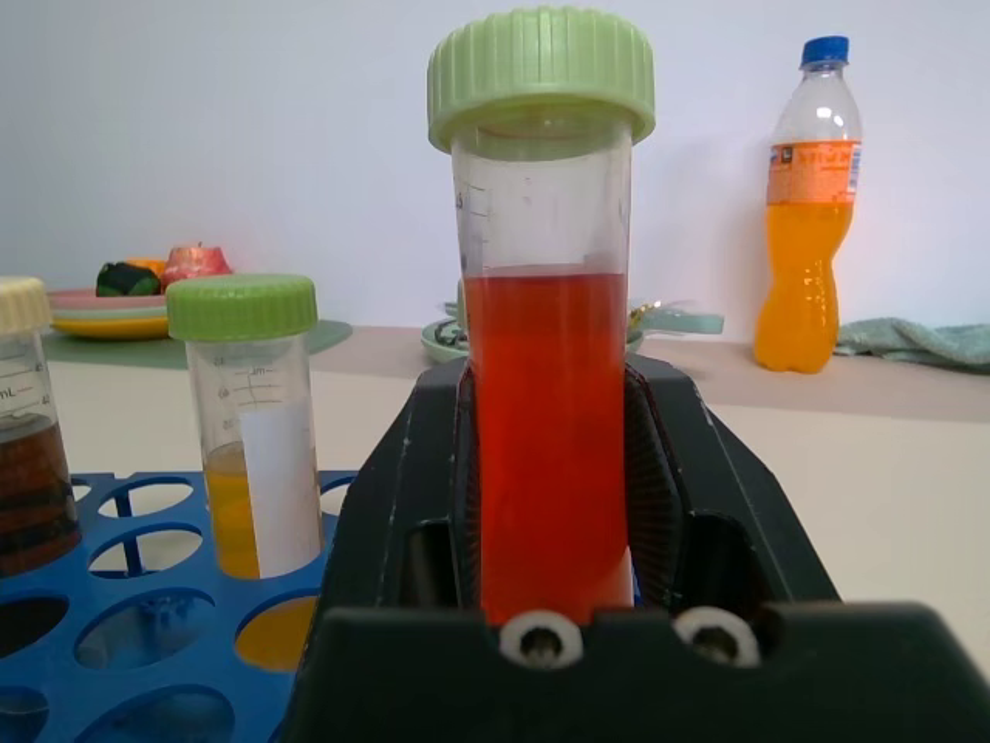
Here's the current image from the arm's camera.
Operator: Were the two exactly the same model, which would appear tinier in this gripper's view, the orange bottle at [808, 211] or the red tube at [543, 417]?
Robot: the orange bottle
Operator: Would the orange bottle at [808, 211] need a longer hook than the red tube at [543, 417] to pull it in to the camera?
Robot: yes
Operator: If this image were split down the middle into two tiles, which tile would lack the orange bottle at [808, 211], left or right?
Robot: left
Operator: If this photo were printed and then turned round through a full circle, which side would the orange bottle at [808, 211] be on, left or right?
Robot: right
